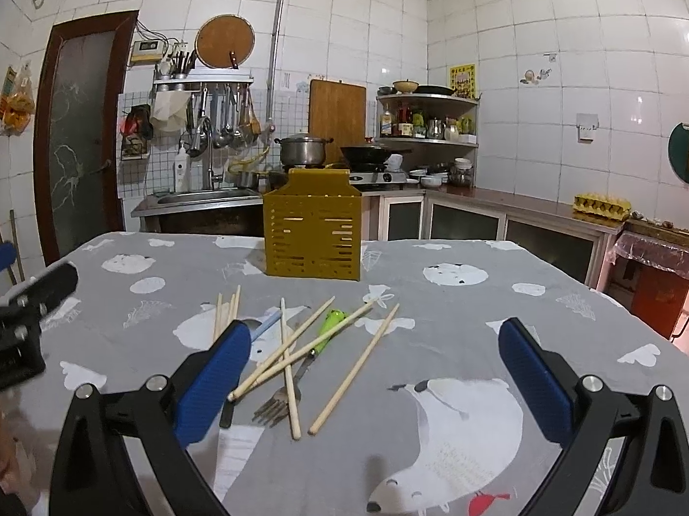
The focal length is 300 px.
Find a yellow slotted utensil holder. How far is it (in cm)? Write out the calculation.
Pixel: (312, 228)
Endpoints: (263, 219), (362, 223)
Apparent size = √((362 - 263)² + (223 - 219)²) = 99 px
Physical size ≈ 15.3 cm
Distance = focal length · physical size / apparent size = 300 · 15.3 / 99 = 46.4 cm
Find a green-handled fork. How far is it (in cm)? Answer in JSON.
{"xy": [304, 366], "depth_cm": 25.8}
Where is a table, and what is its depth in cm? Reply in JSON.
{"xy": [470, 302], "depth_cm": 39.6}
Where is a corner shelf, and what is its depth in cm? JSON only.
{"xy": [426, 117], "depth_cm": 215.0}
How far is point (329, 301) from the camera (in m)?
0.39
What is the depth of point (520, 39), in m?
1.58
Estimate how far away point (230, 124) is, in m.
1.51
